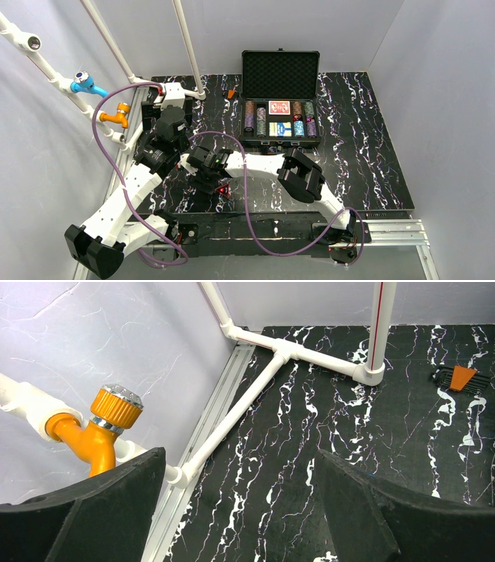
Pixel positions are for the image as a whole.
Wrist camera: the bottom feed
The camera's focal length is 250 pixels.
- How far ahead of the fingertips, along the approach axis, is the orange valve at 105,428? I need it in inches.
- Roughly 1.9 inches.
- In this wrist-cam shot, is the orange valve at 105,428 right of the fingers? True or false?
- False.
